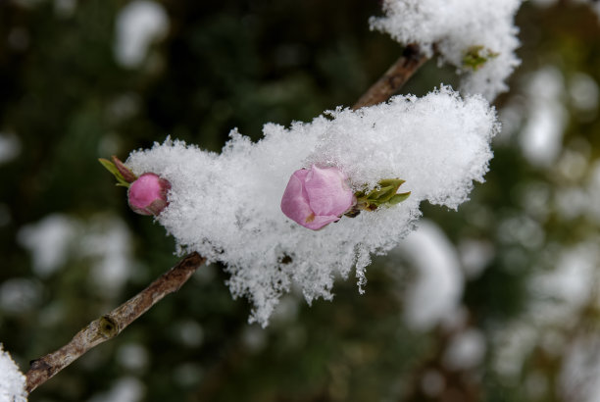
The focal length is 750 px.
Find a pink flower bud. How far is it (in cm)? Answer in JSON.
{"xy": [317, 196], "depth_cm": 11.9}
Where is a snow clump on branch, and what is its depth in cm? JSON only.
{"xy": [344, 143], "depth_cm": 12.7}
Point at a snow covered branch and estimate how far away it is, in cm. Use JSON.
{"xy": [184, 266], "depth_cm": 14.0}
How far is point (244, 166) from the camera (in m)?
0.140
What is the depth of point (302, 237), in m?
0.139
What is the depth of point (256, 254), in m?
0.142
